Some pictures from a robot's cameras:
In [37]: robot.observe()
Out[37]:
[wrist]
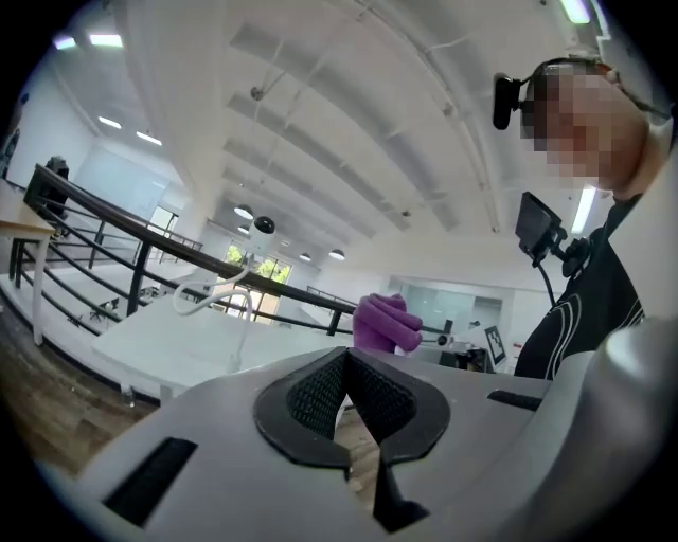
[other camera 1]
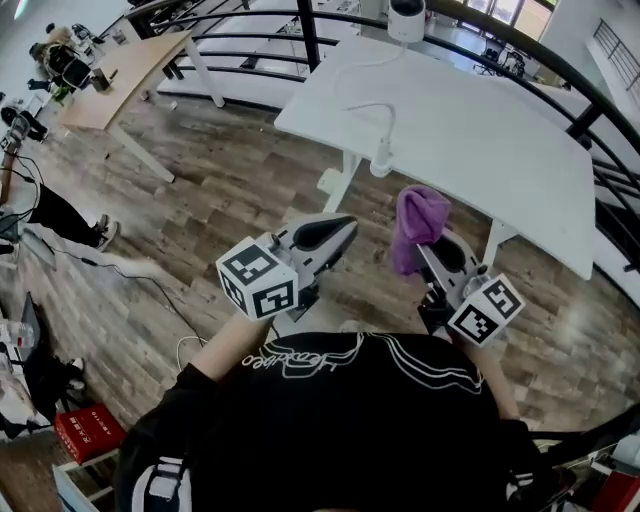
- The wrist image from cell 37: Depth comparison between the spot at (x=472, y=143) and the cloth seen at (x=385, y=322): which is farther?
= spot at (x=472, y=143)
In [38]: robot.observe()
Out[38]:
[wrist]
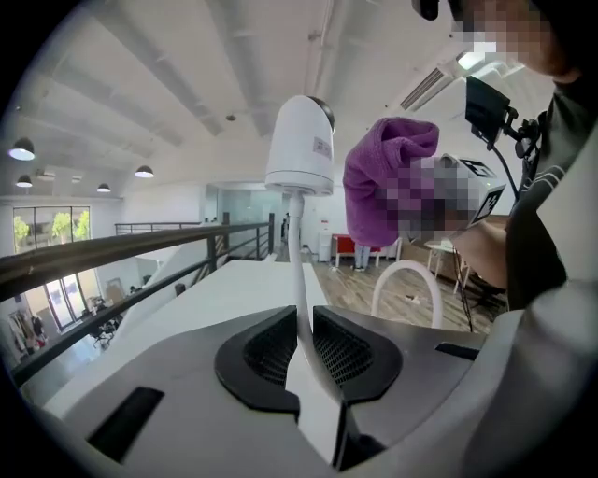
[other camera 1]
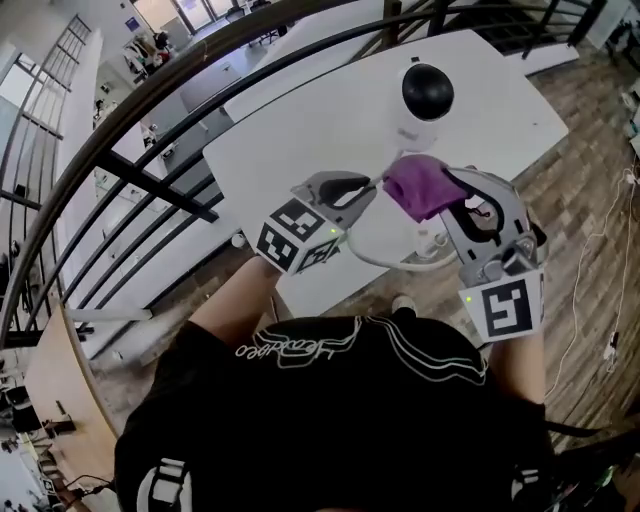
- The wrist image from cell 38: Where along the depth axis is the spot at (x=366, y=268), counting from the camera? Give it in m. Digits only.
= 3.57
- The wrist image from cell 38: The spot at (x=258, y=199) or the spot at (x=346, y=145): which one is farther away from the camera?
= spot at (x=258, y=199)
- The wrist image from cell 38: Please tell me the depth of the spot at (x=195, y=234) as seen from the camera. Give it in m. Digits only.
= 0.71
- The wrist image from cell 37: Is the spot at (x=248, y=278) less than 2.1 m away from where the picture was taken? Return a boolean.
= true
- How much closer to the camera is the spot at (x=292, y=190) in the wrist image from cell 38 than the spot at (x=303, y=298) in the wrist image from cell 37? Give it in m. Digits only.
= 1.01
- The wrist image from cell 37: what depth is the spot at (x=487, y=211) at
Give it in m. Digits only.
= 2.61
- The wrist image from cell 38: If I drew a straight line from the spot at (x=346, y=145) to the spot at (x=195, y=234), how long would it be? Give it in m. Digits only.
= 4.87
